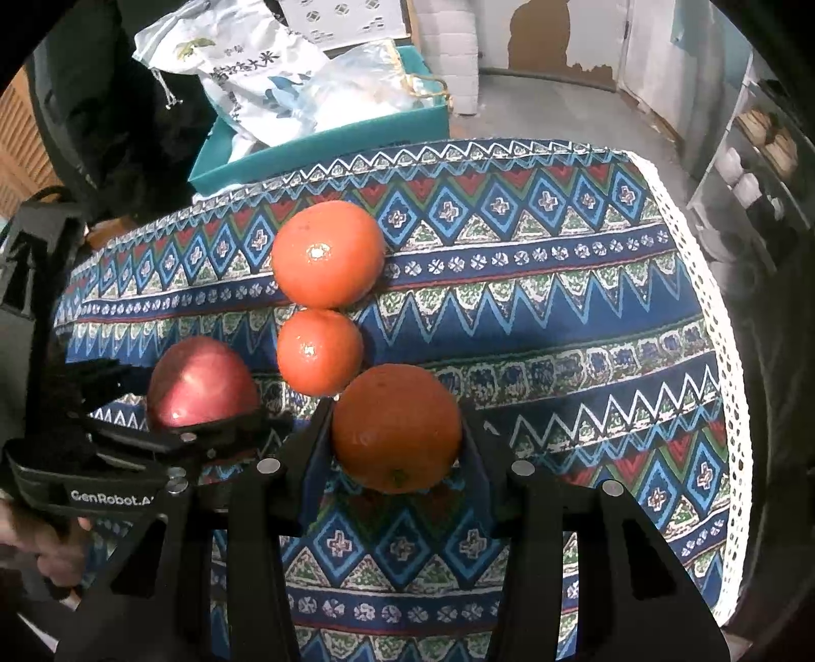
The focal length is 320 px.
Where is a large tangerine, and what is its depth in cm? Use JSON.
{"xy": [329, 253], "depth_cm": 15.2}
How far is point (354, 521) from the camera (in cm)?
14.4
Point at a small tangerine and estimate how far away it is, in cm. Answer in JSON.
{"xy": [320, 352], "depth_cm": 14.6}
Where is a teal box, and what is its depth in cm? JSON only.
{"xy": [326, 143], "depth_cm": 31.5}
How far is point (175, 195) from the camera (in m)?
0.567
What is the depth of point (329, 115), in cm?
32.9
